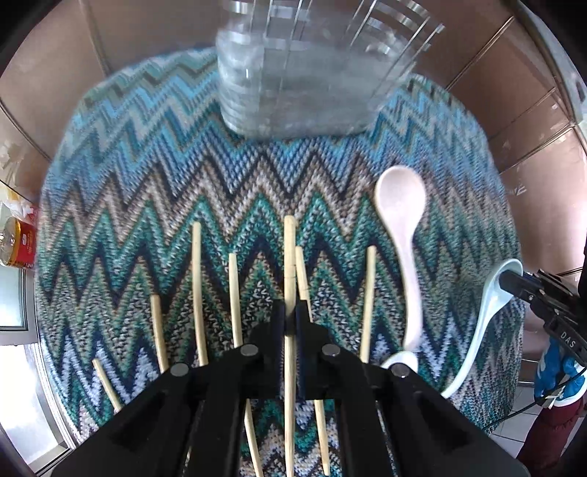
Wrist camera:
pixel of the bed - Bed not visible
nearer to lens (the zigzag cloth @ 154,191 / the point at 374,212) - The zigzag cloth @ 154,191
